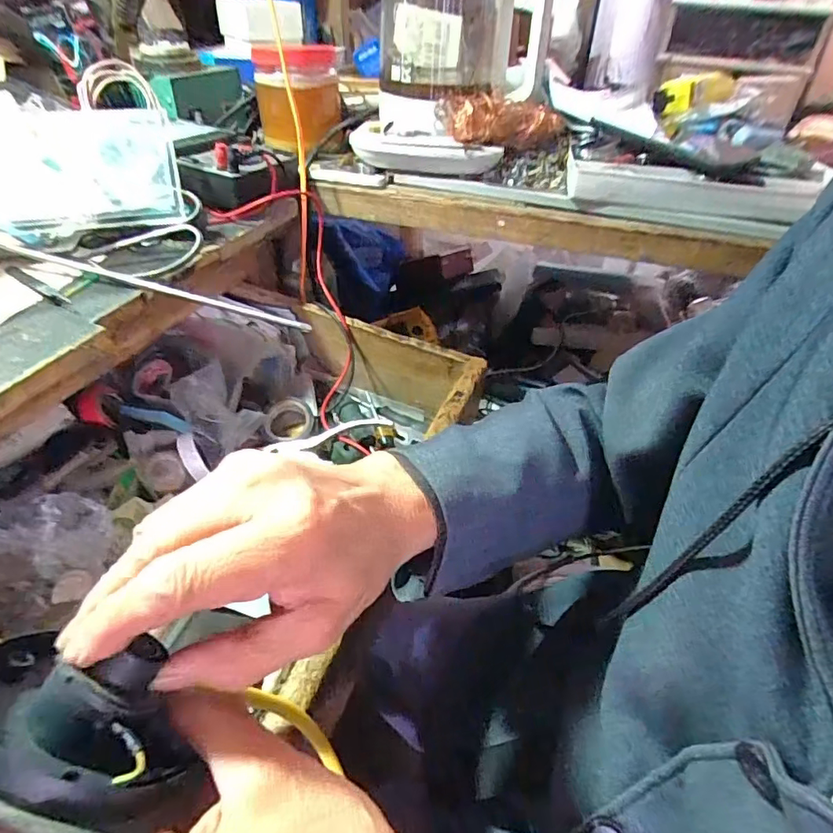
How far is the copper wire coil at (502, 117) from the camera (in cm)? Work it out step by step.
Opposite edges: (440, 115), (565, 125)
Real span ≈ 13.5 cm
Span in the image = √((565 − 440)² + (125 − 115)²) = 125 px
Focal length ≈ 530 px
Distance from the camera = focal length × real span / span in the image = 530 × 13.5 / 125 = 57.2 cm
